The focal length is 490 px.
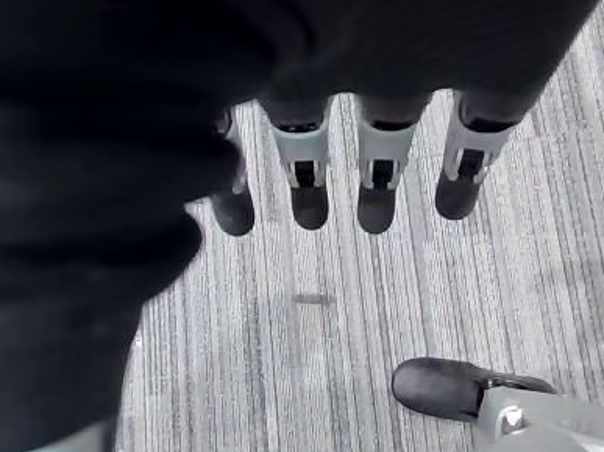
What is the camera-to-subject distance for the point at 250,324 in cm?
64.6

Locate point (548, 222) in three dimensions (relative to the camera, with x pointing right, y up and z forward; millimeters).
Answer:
(318, 4, 624)

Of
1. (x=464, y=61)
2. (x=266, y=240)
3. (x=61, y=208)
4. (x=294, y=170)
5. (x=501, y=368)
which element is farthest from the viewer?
(x=266, y=240)

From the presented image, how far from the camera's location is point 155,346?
665 mm

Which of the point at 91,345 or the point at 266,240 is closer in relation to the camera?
the point at 91,345

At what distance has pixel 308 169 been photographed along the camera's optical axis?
6.48 inches

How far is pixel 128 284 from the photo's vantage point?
0.215ft

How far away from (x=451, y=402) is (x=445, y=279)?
0.158 metres

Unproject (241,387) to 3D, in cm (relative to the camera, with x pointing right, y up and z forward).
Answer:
(-7.9, -21.0, 62.9)

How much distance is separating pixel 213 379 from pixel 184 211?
2.008 feet

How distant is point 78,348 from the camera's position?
6.2 centimetres

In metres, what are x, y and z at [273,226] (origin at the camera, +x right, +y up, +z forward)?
(-0.038, -0.002, 0.674)

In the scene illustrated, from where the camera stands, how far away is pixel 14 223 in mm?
54

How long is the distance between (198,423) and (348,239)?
30.9 cm

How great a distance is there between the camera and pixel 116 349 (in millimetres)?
69

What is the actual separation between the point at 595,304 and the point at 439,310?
0.608 feet

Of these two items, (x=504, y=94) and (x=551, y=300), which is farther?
(x=551, y=300)

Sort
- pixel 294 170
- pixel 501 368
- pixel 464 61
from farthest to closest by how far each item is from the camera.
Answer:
pixel 501 368 → pixel 294 170 → pixel 464 61

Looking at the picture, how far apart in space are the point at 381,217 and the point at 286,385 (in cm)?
46.1

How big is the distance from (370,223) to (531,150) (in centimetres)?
51.7

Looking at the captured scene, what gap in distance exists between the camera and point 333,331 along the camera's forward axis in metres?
0.624

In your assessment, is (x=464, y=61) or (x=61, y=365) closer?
(x=61, y=365)

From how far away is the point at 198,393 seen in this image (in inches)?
25.11
